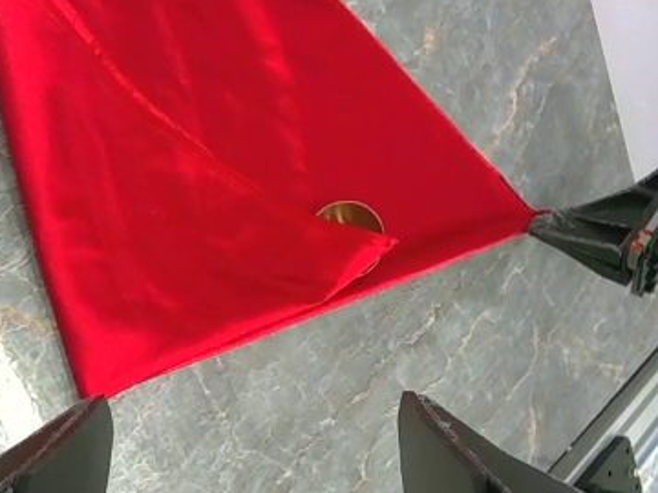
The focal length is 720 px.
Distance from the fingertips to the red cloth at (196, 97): 29.0 cm.
